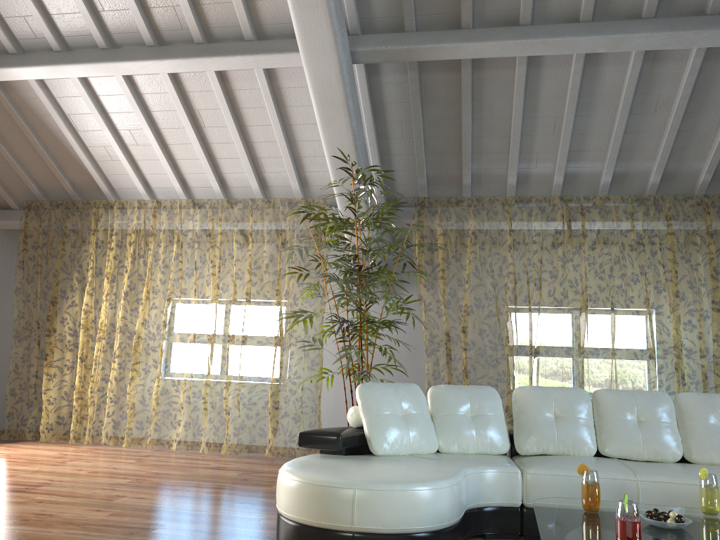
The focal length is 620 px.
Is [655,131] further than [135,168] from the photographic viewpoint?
No

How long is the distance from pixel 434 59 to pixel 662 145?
7.30 ft

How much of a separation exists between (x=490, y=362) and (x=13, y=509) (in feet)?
30.0

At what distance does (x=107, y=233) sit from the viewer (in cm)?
1599

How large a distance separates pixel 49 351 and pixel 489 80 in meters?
22.9

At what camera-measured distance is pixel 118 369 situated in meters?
15.0

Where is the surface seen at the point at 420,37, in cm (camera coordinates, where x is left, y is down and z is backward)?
(-46, -175, -469)

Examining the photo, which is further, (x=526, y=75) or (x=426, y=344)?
(x=426, y=344)

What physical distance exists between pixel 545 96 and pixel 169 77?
320cm

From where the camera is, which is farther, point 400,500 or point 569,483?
point 569,483

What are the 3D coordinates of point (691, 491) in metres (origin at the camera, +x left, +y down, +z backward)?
(-1.68, 1.12, -3.15)

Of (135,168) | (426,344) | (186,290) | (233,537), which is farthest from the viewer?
(186,290)

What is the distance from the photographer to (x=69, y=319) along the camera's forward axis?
51.6 feet

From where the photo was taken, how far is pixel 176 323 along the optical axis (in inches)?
586

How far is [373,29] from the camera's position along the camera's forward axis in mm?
4862

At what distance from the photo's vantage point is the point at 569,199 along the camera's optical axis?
11592mm

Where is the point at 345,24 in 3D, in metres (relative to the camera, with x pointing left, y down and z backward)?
(0.10, -1.77, -4.51)

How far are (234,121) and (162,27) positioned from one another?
1.00m

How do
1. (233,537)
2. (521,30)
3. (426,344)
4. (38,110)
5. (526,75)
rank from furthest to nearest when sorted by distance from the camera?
1. (426,344)
2. (38,110)
3. (526,75)
4. (521,30)
5. (233,537)

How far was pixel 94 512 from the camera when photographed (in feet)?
11.5

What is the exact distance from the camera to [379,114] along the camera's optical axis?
18.2ft

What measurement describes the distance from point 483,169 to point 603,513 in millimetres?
3914

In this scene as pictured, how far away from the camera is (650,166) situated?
5.67 m
